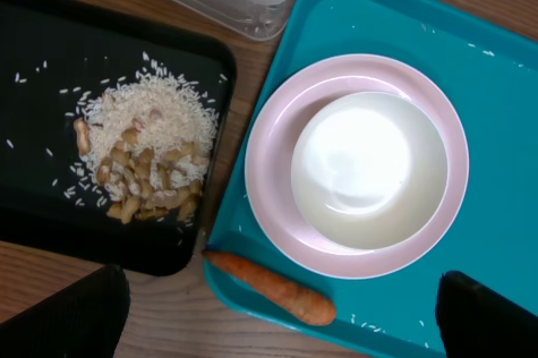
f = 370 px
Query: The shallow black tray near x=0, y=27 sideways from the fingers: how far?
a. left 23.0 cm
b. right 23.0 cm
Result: a
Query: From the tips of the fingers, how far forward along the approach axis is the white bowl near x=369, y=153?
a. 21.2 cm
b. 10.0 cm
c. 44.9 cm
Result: a
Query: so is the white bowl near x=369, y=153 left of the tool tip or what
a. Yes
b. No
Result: b
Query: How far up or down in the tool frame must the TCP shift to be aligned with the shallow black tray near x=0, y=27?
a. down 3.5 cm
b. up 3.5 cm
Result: b
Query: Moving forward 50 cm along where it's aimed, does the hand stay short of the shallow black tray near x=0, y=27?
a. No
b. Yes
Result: a
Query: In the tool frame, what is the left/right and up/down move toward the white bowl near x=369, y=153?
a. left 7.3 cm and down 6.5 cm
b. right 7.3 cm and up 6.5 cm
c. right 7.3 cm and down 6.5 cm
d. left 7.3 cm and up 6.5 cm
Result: c
